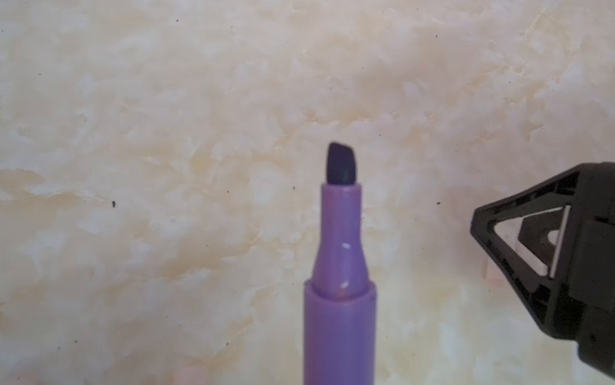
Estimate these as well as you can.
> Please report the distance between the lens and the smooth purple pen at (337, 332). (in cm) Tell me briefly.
In this image, the depth of the smooth purple pen at (337, 332) is roughly 6.9 centimeters.
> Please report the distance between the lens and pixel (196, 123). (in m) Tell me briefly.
In this image, the depth of pixel (196, 123) is roughly 0.257 meters.
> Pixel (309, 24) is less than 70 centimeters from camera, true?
Yes.
